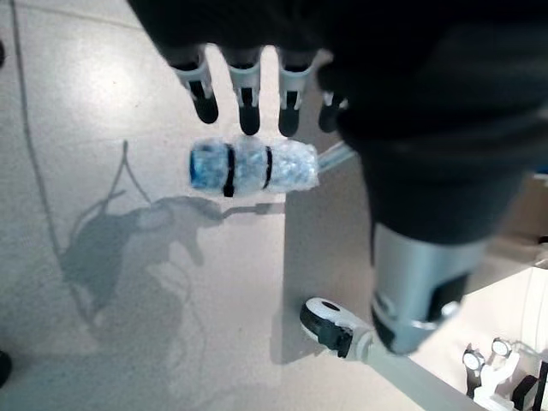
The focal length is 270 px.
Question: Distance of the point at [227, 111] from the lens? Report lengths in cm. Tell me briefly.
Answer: About 47.6 centimeters.

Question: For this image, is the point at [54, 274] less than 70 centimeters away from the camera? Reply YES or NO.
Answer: YES

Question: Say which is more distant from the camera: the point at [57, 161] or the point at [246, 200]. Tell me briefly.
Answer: the point at [246, 200]

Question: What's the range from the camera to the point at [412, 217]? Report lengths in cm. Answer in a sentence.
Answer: It's roughly 7.8 centimeters from the lens.

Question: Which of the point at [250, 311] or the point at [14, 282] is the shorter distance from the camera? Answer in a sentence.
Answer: The nearer one is the point at [14, 282].

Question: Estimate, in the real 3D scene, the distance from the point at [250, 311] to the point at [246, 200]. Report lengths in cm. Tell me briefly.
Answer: Around 22.9 centimeters.

